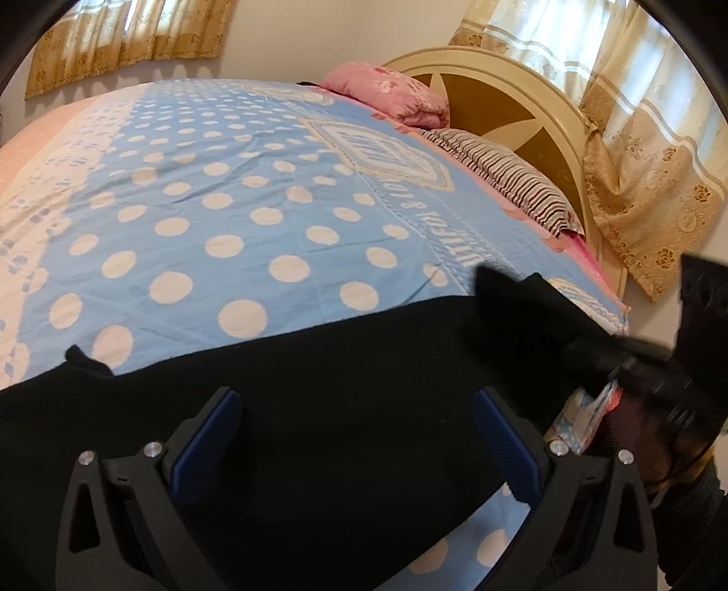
Please determine how far apart the surface at (x=205, y=252) and the surface at (x=214, y=328) are. Tell me briefly. About 2.8in apart.
Please determine how far apart the surface at (x=563, y=135) and the surface at (x=542, y=259) are. Tell me briefly. About 32.7in apart.
Please determine how far apart the surface at (x=221, y=135) and the surface at (x=432, y=78) are. Tell me briefly. About 51.9in apart.
